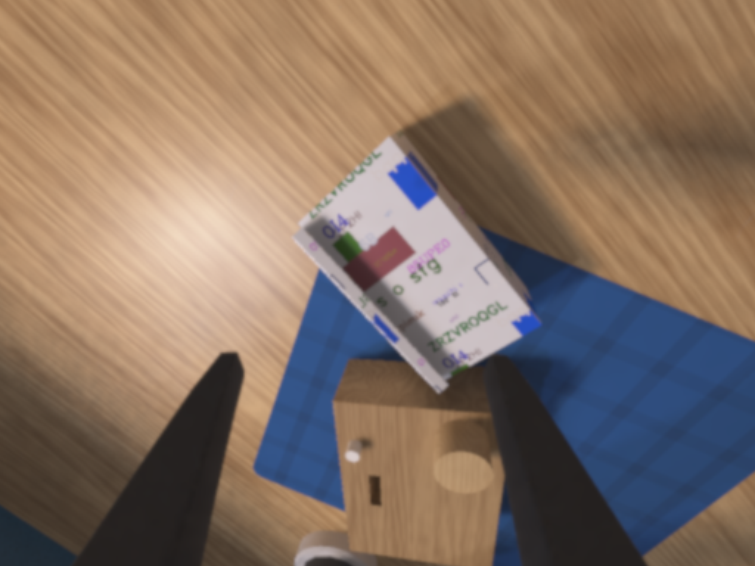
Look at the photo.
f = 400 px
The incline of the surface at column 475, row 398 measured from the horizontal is 90°.
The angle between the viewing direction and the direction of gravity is 26°.
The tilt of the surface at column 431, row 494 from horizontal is 0°.
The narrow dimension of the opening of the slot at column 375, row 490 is 9 mm.
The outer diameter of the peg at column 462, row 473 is 36 mm.
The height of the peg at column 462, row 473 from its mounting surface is 28 mm.
